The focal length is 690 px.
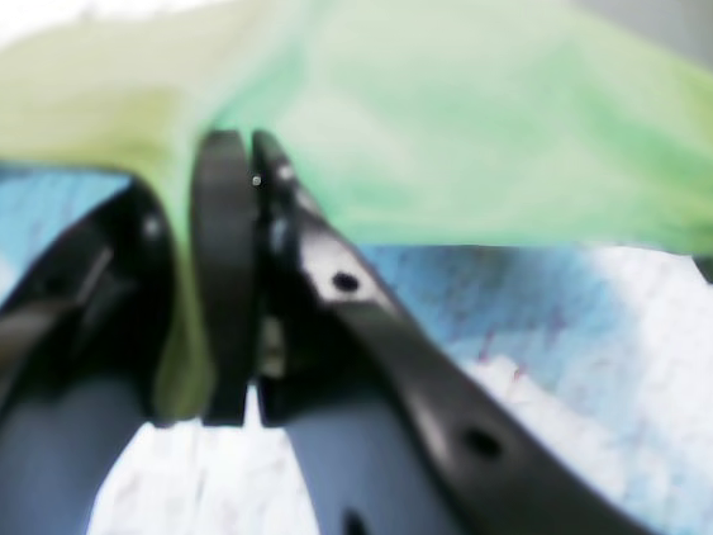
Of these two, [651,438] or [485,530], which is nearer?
[485,530]

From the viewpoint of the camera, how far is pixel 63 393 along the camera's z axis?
0.258ft

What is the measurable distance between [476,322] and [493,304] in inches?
0.97

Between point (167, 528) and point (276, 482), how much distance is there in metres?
0.07

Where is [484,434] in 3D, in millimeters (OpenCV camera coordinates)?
(12, 16, 72)

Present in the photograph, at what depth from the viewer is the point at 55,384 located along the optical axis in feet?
0.25

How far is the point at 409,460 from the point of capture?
0.231 feet

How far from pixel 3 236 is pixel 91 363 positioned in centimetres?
34.0

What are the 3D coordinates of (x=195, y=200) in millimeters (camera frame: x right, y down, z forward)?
(-24, -10, 99)

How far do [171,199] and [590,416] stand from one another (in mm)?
552

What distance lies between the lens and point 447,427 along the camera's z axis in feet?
0.23

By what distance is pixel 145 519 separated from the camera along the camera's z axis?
15.00 inches

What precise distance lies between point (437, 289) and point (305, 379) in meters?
0.47

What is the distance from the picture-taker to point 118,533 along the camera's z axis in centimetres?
37.1

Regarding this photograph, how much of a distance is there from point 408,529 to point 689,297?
698mm

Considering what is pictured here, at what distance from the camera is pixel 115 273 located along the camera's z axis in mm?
89

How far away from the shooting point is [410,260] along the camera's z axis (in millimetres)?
559

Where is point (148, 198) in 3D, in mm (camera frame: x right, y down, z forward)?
(-31, -10, 100)

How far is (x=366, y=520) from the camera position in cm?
8.3
